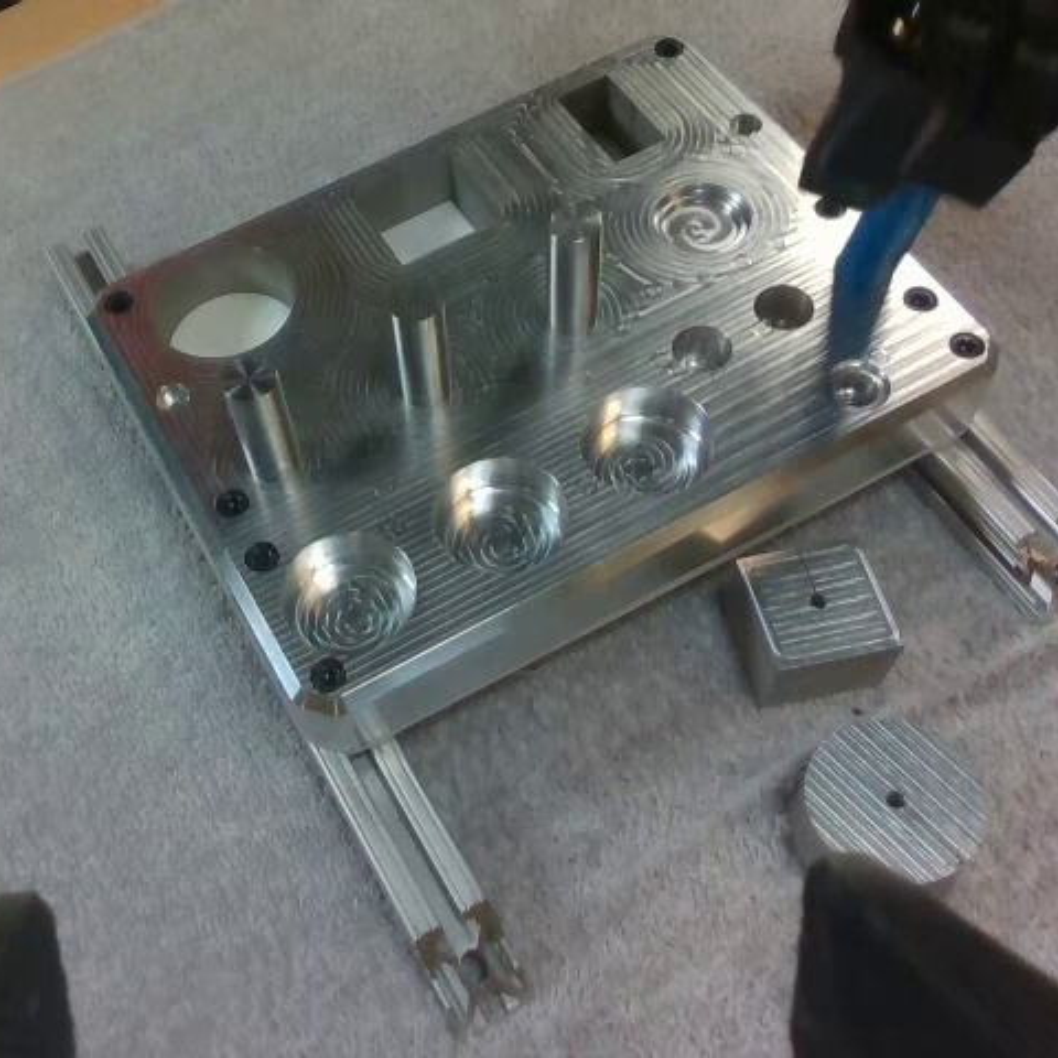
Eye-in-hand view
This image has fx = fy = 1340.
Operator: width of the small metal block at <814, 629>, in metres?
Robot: 0.046m.
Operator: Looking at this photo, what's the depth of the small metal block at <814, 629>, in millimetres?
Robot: 406mm.
